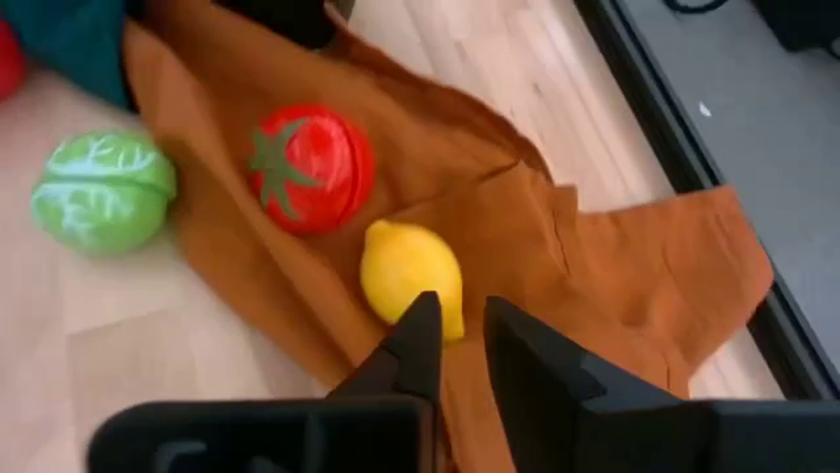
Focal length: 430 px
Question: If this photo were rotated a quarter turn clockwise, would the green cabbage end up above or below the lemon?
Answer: above

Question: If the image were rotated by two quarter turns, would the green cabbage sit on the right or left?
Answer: right

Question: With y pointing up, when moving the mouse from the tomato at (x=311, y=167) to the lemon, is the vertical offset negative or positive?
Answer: negative

